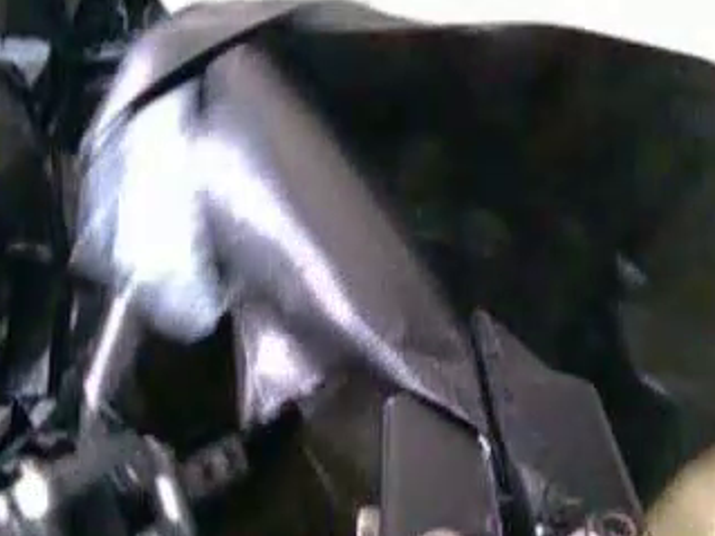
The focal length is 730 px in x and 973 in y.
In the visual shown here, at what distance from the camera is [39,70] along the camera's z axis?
594 millimetres

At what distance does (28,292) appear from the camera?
0.64m

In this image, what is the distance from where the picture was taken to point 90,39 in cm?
64.2

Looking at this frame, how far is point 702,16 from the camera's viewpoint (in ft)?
1.43

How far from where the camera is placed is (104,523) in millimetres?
188

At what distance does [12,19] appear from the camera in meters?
0.59

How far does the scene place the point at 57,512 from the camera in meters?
0.18

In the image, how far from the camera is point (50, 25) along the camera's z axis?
1.988ft
